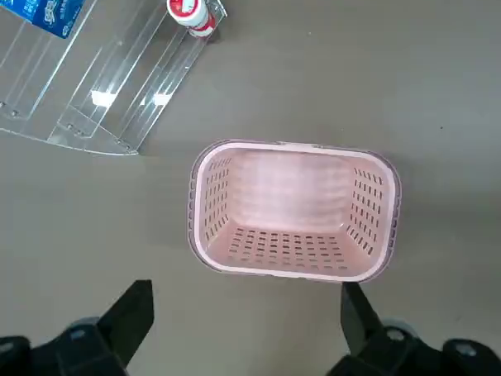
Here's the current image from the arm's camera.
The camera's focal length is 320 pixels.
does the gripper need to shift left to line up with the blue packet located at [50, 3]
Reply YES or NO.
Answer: YES
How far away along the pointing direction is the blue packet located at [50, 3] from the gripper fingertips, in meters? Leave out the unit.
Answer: 0.232
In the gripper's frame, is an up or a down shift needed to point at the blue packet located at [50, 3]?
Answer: up
